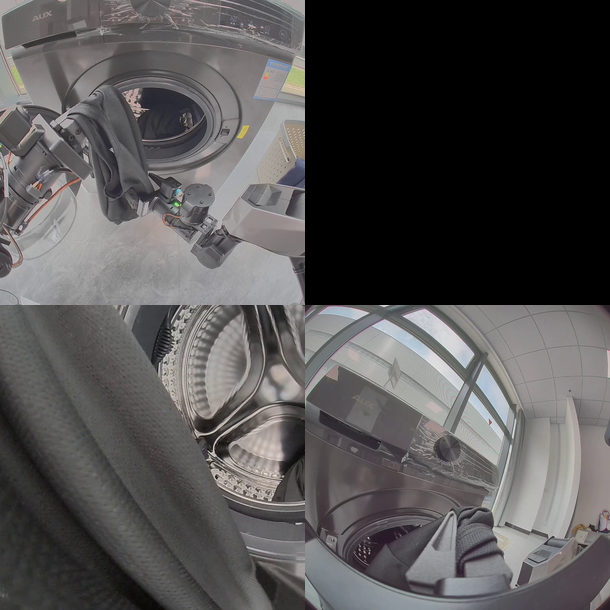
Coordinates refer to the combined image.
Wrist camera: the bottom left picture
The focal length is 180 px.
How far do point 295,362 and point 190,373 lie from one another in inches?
10.16

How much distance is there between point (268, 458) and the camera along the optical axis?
1.307 ft

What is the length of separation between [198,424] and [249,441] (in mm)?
147

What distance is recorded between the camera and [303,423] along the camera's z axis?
30.4cm

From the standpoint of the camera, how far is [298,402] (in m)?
0.289

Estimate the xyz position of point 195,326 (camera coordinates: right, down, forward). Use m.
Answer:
(0.097, -0.330, 0.386)

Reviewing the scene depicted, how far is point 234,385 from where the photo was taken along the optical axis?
38.2 centimetres

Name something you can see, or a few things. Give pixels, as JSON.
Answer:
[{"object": "cloth", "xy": [49, 484]}]

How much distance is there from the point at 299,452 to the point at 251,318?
1.064 ft

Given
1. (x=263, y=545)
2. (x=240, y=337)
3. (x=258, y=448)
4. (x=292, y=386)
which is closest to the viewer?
(x=263, y=545)

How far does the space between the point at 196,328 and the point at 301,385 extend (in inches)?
11.10

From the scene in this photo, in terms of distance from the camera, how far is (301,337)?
9.76 inches

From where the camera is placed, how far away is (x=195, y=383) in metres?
0.458

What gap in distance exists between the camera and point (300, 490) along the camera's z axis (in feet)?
0.768

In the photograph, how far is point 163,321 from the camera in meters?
0.189

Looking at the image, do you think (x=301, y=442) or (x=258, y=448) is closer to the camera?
(x=301, y=442)

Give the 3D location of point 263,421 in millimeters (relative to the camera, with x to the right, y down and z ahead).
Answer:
(251, -86, 364)

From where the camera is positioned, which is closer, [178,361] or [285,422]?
[285,422]
